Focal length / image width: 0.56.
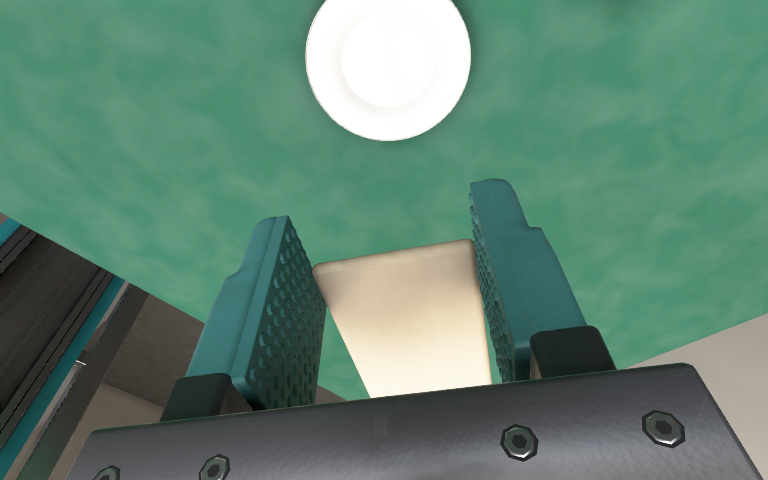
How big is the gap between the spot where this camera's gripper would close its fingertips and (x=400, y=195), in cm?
28.4

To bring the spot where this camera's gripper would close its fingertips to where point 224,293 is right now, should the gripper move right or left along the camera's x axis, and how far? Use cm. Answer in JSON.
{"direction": "left", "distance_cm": 3.9}

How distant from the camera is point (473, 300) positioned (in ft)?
0.46

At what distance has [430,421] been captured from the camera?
0.06 meters

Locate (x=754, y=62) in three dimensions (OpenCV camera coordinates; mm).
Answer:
(280, -134, 332)

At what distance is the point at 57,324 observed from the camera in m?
0.76

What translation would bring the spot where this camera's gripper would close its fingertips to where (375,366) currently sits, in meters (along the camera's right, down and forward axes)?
(-0.005, 0.045, 0.032)

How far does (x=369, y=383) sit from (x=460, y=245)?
0.08 m

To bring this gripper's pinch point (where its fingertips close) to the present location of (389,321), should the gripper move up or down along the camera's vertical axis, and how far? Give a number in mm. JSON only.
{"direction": "down", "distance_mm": 25}

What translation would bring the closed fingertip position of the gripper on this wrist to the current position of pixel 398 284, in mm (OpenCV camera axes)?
(3, 11, 3)

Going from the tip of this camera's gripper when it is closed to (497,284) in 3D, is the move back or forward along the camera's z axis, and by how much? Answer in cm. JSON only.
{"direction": "back", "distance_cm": 4.3}

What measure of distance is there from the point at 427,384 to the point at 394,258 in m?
0.07

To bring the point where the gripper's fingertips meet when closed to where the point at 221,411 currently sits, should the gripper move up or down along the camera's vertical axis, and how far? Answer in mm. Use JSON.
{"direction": "down", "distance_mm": 28}

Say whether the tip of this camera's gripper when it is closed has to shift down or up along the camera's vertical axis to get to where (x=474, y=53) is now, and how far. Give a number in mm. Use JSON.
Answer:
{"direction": "up", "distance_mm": 142}

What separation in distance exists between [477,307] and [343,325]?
45 millimetres

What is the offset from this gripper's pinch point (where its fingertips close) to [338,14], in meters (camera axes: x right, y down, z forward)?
(-0.033, -0.156, 0.167)

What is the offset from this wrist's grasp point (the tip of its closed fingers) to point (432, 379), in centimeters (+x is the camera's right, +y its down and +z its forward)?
(1.7, 5.1, 3.8)

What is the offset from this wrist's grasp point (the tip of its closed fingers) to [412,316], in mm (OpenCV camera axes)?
(8, 23, 13)

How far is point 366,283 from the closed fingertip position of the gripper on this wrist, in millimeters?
13

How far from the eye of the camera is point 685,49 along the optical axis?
1.069 ft
